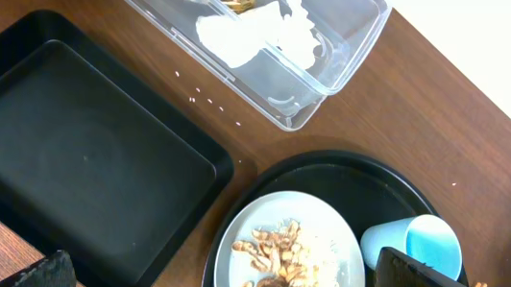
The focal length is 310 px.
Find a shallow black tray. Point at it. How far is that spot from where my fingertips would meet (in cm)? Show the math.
Where the fingertips would meet: at (223, 266), depth ≈ 9.5 cm
Shallow black tray: at (52, 136), depth ≈ 33.0 cm
Forward = object depth − fingertip depth = 33.0 − 9.5 = 23.5 cm
Right of the fingertips ≈ -18.5 cm
Down from the fingertips ≈ -5.4 cm
Distance = √(forward² + right² + down²) = √(23.5² + (-18.5)² + (-5.4)²) = 30.4 cm
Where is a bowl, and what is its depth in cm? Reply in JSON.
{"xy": [280, 207], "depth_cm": 37.1}
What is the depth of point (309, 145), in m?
0.421
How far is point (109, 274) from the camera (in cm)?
31.3
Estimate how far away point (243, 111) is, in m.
0.404
